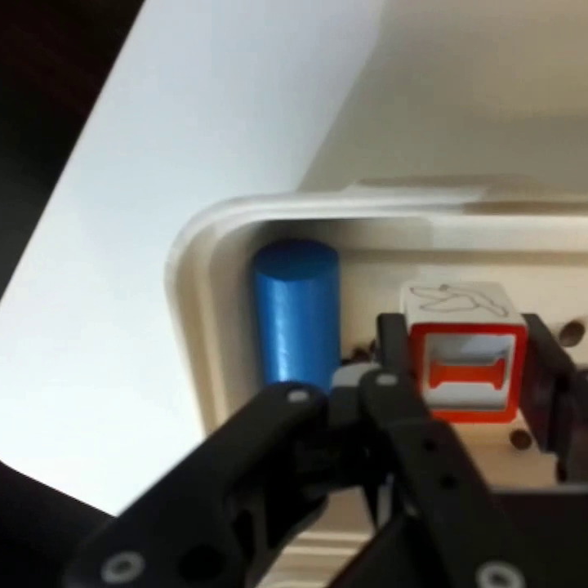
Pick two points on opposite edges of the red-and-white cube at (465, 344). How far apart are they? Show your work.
Real size ≈ 4.0 cm
Edge pixels: (465, 282), (465, 422)
Apparent size = 422 − 282 = 140 px
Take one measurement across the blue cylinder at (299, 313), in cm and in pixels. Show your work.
Real size ≈ 2.9 cm
Edge pixels: (254, 315), (339, 313)
Apparent size = √((339 − 254)² + (315 − 313)²) = 85 px
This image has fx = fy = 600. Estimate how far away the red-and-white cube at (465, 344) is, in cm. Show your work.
Distance from the camera = focal length × real size ÷ apparent size = 600 × 4.0 ÷ 140 = 17.1 cm
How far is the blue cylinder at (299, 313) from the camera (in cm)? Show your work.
Distance from the camera = focal length × real size ÷ apparent size = 600 × 2.9 ÷ 85 = 20.5 cm
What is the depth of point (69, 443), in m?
0.283
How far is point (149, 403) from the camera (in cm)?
26.6
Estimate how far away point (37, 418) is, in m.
0.276
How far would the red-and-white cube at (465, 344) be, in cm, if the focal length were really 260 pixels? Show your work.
Distance from the camera = focal length × real size ÷ apparent size = 260 × 4.0 ÷ 140 = 7.4 cm
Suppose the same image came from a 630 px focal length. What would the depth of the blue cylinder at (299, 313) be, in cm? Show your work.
Distance from the camera = focal length × real size ÷ apparent size = 630 × 2.9 ÷ 85 = 21.5 cm
